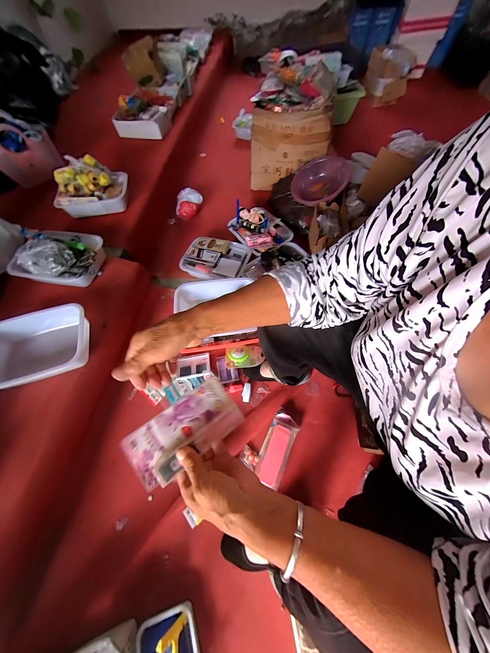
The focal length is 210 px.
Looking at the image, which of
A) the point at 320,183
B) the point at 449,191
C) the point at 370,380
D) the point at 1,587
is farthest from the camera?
the point at 320,183

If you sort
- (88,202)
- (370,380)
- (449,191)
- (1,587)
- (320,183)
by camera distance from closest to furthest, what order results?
(449,191)
(370,380)
(1,587)
(88,202)
(320,183)

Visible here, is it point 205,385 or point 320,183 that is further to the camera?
point 320,183

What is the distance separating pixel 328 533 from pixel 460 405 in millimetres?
175

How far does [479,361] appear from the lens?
0.519 ft

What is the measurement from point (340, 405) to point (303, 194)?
0.927m

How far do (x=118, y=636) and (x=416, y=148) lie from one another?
4.924ft

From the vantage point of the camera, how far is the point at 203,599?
526mm

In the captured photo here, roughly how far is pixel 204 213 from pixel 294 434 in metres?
1.213

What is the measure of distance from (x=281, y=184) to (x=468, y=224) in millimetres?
1075

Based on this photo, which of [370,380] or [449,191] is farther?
[370,380]

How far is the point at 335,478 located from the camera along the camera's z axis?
0.607 m

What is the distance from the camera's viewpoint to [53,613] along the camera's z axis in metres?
0.497

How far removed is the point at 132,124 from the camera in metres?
1.176

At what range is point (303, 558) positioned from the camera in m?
0.197

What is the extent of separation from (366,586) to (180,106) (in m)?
2.078

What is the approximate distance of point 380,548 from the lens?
0.679 ft

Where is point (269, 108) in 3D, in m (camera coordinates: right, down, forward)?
(0.107, -0.968, 0.930)

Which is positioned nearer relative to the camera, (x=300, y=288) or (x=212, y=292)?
(x=300, y=288)

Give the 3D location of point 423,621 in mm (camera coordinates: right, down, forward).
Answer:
(141, 234, 166)

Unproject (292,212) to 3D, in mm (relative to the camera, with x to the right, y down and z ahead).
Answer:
(225, -538, 990)

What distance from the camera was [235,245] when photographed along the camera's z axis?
94.0 cm

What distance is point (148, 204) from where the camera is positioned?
108.4 cm
